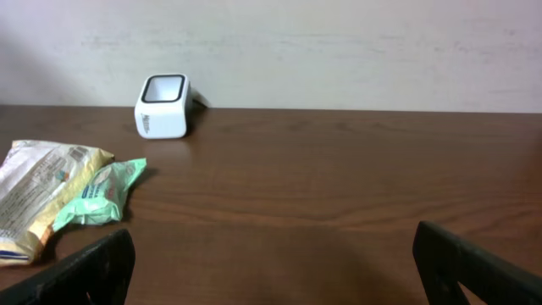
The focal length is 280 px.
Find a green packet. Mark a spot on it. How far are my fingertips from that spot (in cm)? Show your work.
Where the fingertips would meet: at (267, 252), depth ≈ 9.5 cm
Green packet: at (95, 207), depth ≈ 30.4 cm
Forward = object depth - fingertip depth = 30.4 - 9.5 = 20.9 cm
Right of the fingertips ≈ -19.3 cm
Down from the fingertips ≈ 2.8 cm
Straight-line distance = √(forward² + right² + down²) = √(20.9² + (-19.3)² + 2.8²) = 28.6 cm
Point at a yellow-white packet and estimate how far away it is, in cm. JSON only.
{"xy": [47, 169], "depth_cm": 32.9}
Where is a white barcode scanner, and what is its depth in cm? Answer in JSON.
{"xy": [164, 102], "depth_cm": 48.0}
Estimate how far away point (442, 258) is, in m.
0.079
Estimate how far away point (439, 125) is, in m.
0.523
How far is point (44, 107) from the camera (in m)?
0.644
